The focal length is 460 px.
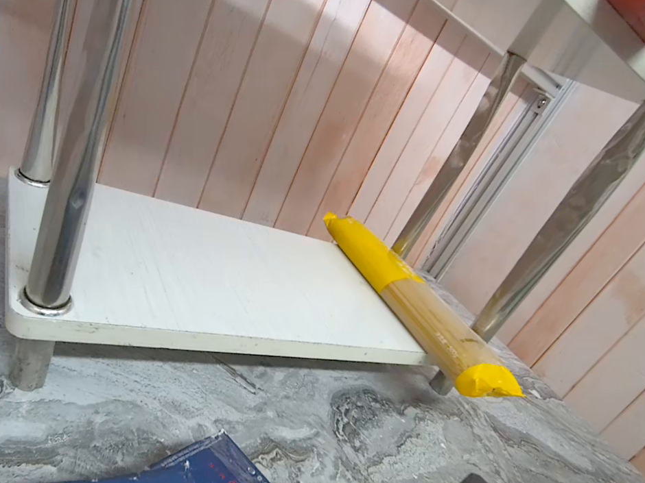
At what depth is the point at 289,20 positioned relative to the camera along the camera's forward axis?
58.9 cm

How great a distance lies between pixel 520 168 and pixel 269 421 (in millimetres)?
726

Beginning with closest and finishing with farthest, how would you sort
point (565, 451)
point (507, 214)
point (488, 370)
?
point (488, 370)
point (565, 451)
point (507, 214)

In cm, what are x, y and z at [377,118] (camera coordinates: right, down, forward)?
(7.5, -16.9, 73.4)

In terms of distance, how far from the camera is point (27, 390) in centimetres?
26.5

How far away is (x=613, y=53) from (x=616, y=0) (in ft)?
0.183

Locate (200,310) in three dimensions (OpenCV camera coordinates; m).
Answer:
(-0.089, 0.047, 0.319)

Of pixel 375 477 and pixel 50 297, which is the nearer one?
pixel 50 297

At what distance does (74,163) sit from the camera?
0.717 ft

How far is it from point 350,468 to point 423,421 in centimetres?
14.1

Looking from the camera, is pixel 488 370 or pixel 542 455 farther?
pixel 542 455

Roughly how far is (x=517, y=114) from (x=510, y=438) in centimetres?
57.4

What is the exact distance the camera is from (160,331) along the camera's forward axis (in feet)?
0.922

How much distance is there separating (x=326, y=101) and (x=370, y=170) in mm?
150

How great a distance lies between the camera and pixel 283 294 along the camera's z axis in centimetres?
40.1

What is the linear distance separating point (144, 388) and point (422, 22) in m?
0.598

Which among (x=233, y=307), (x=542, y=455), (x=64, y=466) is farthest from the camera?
(x=542, y=455)

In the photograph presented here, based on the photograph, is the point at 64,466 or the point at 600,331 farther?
the point at 600,331

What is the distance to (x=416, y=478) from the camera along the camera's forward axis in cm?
39.6

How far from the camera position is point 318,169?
0.722 metres

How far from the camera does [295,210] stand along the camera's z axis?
0.736m

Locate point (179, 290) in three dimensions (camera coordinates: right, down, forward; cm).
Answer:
(-10.7, 3.4, 32.7)

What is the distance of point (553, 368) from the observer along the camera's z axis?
2.681ft
